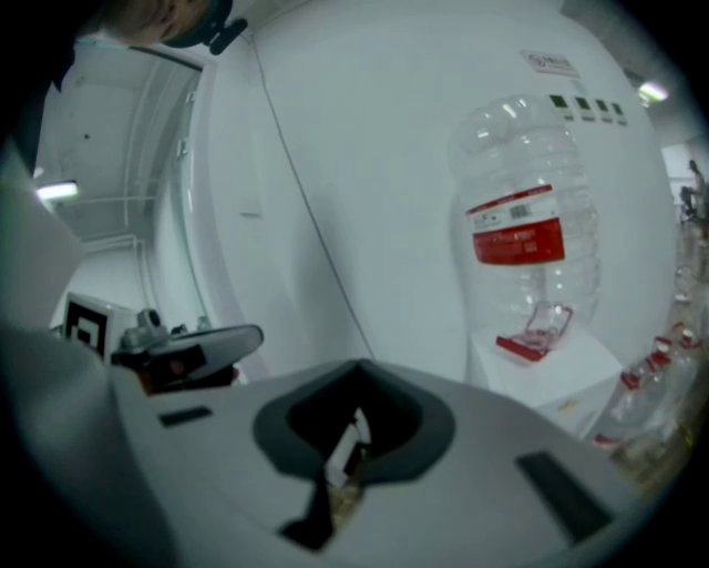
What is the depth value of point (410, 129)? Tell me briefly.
The range from the camera to point (410, 129) is 0.355 m.
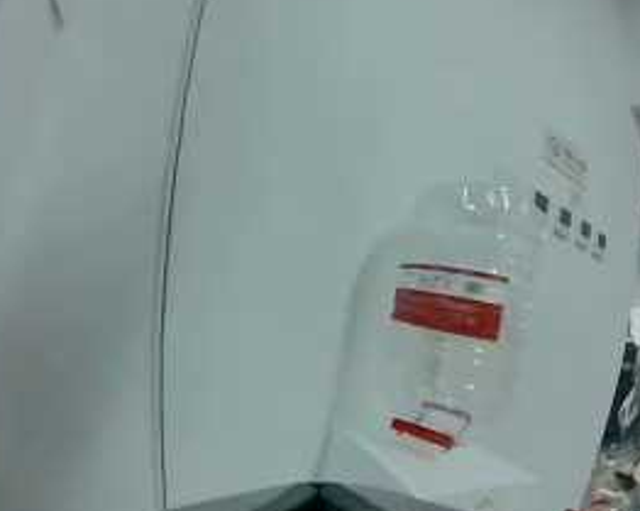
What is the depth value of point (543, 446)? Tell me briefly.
The range from the camera to point (543, 446) is 0.964 m.
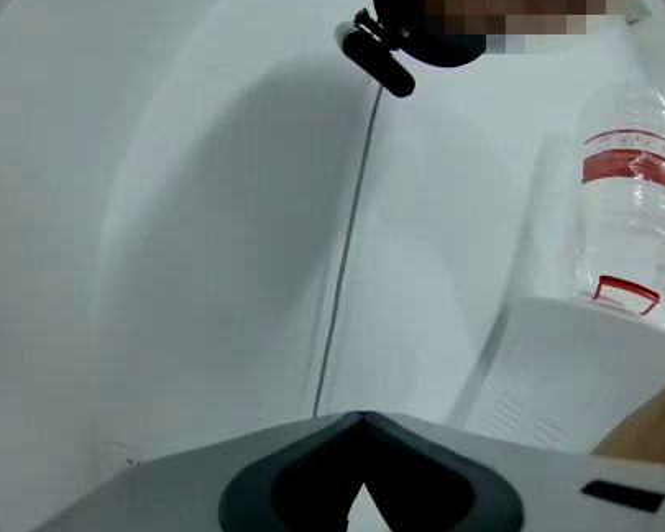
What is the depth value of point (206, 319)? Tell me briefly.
The range from the camera to point (206, 319) is 0.278 m.
